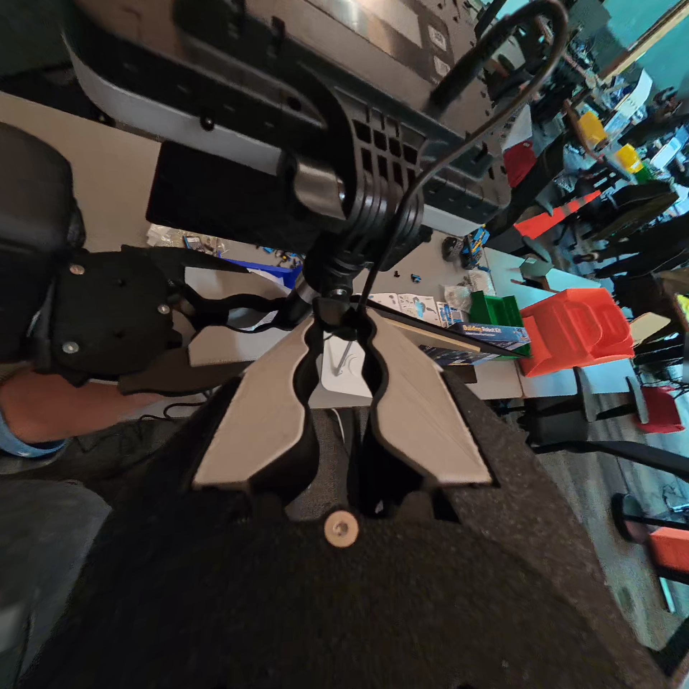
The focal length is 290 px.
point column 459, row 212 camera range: 0.16 meters
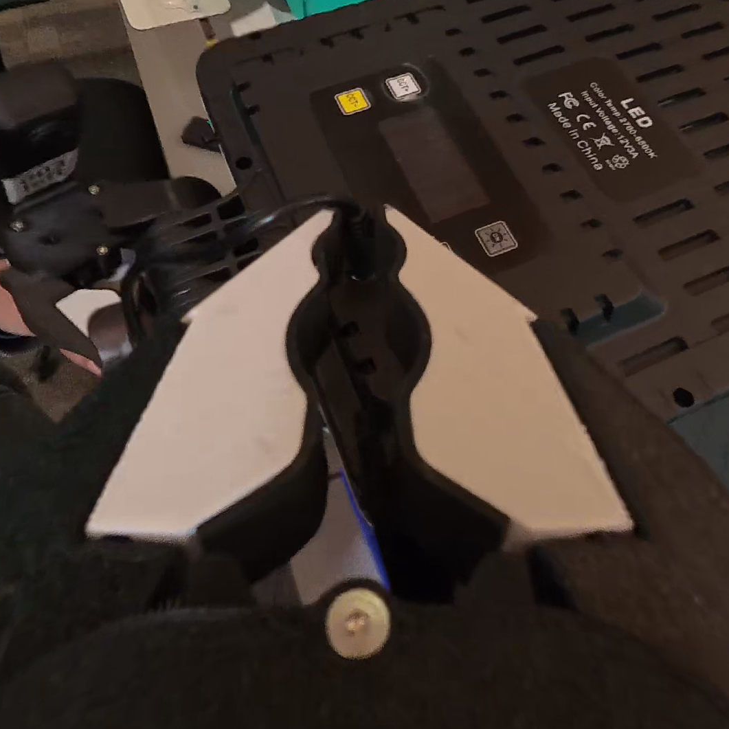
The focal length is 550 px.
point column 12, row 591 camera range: 0.06 meters
